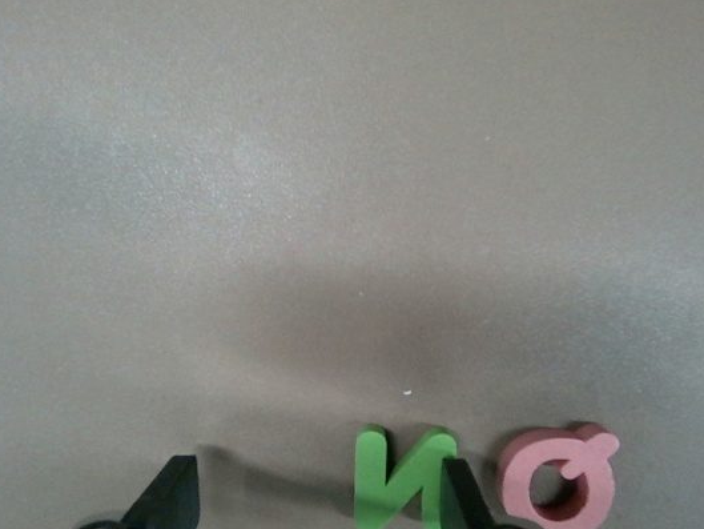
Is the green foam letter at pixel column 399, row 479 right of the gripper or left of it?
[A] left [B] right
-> B
